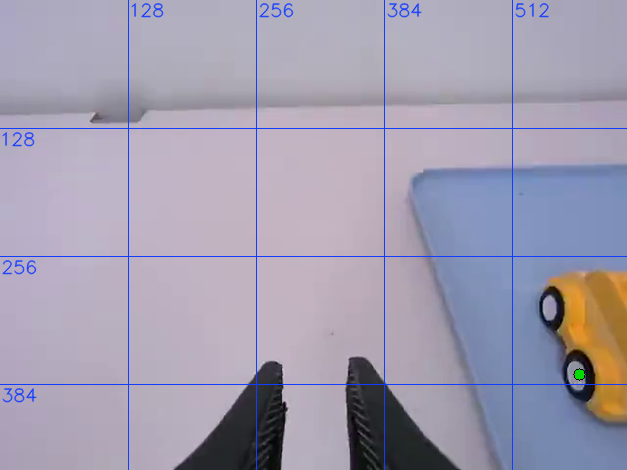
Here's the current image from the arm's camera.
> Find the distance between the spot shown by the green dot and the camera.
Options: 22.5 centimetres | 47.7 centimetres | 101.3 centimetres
22.5 centimetres
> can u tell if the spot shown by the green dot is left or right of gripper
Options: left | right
right
